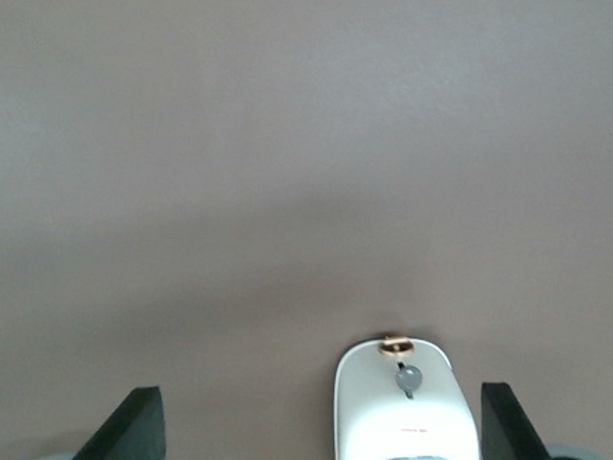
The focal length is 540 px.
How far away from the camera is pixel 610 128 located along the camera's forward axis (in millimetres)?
582

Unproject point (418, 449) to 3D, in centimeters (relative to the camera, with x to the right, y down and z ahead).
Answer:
(10.5, 20.4, 50.6)

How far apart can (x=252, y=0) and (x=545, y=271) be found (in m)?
0.46

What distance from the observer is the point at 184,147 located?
2.027ft

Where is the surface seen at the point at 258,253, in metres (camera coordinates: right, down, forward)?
(-0.054, 0.026, 0.636)

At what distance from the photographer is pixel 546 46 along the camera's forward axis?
0.57 metres

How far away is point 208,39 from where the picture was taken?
1.946ft

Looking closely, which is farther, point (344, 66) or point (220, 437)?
point (220, 437)

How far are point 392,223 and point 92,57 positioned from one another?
15.00 inches

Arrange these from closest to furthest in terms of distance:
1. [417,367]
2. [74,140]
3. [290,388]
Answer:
[417,367] → [74,140] → [290,388]

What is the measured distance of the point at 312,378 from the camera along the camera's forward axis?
0.66 m

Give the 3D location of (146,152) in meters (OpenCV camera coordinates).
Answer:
(-0.178, -0.088, 0.622)

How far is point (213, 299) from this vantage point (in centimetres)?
65.1

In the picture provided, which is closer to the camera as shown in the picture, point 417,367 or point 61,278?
point 417,367

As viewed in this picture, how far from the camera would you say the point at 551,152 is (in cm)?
59.2

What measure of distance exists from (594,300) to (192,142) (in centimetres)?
50.7

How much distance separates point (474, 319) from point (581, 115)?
0.885ft

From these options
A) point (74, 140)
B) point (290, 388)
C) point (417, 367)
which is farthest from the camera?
point (290, 388)

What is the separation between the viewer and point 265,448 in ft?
2.25

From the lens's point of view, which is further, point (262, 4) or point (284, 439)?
point (284, 439)

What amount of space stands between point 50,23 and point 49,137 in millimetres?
125

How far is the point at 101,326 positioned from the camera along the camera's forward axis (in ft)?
2.19

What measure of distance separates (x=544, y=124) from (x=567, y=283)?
0.630ft
